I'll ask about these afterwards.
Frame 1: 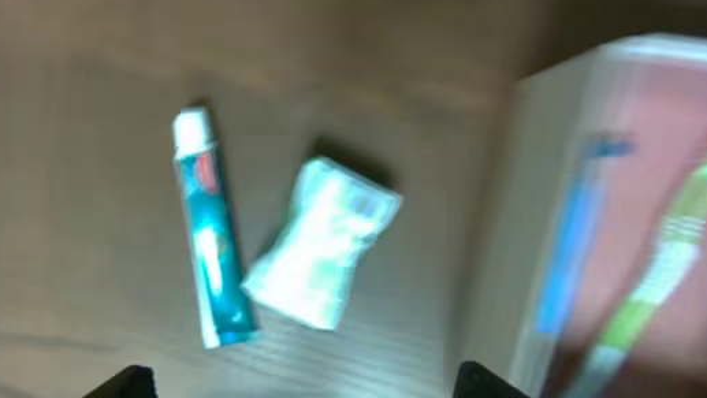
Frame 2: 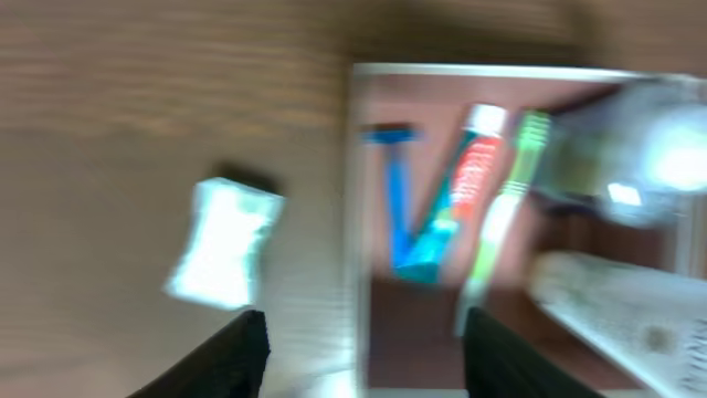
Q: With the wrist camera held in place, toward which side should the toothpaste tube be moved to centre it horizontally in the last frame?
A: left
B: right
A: A
